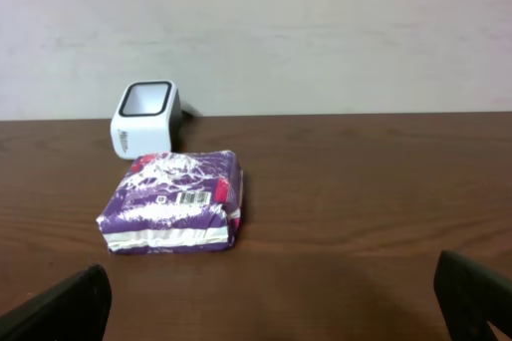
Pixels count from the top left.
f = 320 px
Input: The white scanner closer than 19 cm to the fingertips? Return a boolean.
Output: false
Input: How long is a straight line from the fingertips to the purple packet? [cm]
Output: 22.8 cm
